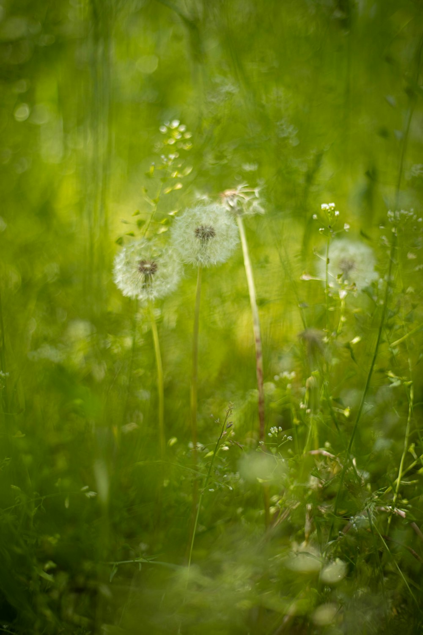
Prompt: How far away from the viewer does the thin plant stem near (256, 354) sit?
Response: 34.5 centimeters

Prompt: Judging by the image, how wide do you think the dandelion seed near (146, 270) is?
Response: 4.6 centimeters

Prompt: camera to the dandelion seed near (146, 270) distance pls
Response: 38.3 centimeters

